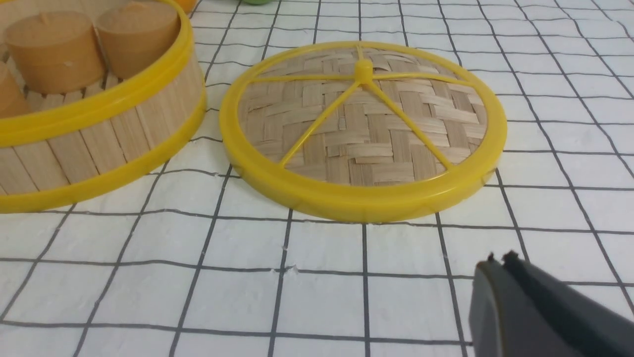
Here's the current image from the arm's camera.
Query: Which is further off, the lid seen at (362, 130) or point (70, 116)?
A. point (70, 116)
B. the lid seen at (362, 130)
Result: B
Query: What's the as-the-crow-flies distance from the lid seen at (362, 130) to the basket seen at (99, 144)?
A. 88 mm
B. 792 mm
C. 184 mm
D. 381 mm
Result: C
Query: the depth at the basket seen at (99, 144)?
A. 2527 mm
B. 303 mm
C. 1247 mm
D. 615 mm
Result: B
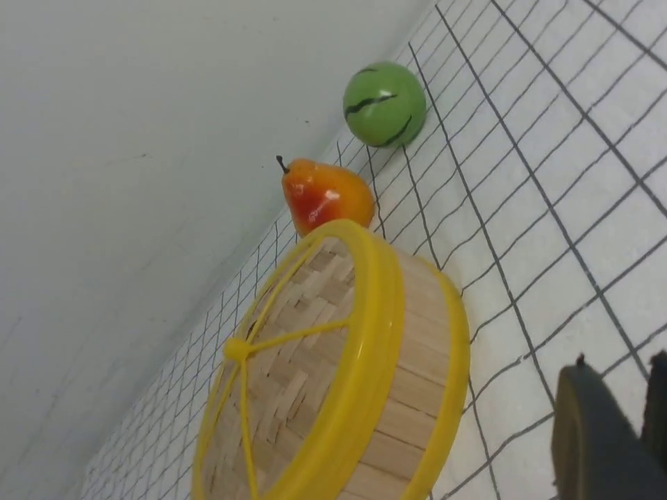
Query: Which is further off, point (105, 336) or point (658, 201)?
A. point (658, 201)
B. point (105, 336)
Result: B
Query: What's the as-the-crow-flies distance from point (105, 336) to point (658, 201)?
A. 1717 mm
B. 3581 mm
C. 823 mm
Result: C
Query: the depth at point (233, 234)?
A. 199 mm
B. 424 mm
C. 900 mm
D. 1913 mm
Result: C
